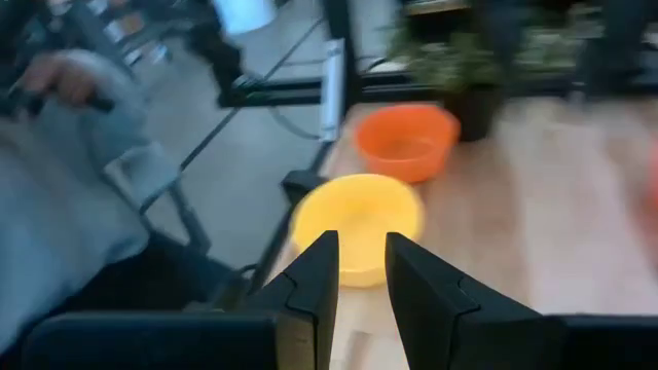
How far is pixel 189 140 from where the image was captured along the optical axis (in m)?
2.30

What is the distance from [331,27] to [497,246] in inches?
15.11

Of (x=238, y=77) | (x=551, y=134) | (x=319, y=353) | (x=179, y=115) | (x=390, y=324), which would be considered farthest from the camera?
(x=179, y=115)

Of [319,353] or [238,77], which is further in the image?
[238,77]

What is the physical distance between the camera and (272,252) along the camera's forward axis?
0.36 metres

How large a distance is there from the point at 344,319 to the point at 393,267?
0.21 m

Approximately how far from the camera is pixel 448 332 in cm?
6.2

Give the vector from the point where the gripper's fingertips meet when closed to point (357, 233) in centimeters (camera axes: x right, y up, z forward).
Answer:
(1.7, -2.8, 23.8)

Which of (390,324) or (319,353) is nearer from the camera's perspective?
(319,353)

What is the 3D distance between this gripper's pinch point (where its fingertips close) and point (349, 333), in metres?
0.20

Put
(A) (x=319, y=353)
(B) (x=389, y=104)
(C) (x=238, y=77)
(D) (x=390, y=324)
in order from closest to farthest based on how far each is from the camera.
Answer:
(A) (x=319, y=353), (D) (x=390, y=324), (B) (x=389, y=104), (C) (x=238, y=77)

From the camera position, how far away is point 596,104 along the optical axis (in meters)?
0.42

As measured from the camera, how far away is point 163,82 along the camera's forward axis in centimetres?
346.7

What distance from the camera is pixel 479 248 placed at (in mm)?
308

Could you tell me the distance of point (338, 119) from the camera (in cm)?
51.0

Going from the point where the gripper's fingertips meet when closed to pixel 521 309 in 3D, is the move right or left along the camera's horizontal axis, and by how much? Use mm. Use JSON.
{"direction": "right", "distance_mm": 24}

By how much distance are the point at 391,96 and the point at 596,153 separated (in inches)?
11.34

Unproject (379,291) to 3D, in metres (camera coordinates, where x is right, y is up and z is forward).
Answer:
(0.044, -0.091, 0.299)

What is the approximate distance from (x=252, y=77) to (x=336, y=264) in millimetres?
638

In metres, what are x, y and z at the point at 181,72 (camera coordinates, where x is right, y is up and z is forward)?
(-1.606, 1.256, 3.574)

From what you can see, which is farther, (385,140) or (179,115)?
(179,115)

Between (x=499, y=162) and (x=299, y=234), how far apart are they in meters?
0.25

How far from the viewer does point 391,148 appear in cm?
44.2

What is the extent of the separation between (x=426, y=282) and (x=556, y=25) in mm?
348

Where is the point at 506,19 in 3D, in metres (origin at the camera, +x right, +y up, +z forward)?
(0.145, 0.140, 0.273)

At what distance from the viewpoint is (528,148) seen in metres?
0.39

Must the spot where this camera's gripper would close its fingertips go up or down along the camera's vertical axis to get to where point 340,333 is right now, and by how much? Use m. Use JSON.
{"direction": "down", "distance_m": 0.102}
